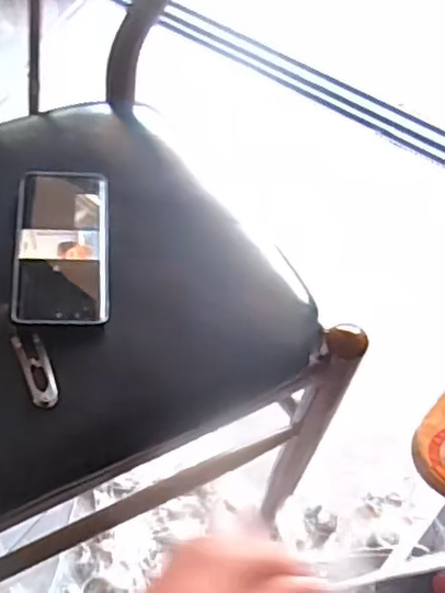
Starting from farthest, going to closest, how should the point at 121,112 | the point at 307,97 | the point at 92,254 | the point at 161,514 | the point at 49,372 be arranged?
the point at 307,97
the point at 161,514
the point at 121,112
the point at 92,254
the point at 49,372

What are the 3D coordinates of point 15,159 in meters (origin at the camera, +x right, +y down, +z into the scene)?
(-0.188, -0.124, 0.646)

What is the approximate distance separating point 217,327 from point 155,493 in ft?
0.606

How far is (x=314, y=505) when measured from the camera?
0.923 meters

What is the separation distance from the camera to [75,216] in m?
0.604

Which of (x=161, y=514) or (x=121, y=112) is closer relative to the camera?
(x=121, y=112)

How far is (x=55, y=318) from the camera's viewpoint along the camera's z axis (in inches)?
21.65

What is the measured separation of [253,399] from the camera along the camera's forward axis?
603 mm

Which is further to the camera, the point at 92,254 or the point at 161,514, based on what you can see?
the point at 161,514

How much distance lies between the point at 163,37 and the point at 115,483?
0.713m

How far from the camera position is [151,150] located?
2.246 feet

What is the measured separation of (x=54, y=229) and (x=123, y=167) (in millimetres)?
99

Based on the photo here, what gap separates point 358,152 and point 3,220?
0.725 m

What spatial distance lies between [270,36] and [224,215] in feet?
4.120

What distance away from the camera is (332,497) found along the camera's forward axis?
3.064 feet

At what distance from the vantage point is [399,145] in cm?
118.1

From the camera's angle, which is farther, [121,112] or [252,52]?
[252,52]

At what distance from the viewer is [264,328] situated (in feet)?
1.997

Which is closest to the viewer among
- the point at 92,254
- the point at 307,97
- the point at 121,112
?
the point at 92,254

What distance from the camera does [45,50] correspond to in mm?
1414

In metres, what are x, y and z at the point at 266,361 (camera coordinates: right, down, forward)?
(0.037, 0.056, 0.605)

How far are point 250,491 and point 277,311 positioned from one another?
1.202ft

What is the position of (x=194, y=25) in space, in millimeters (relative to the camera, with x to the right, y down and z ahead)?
(-51, -433, 1220)
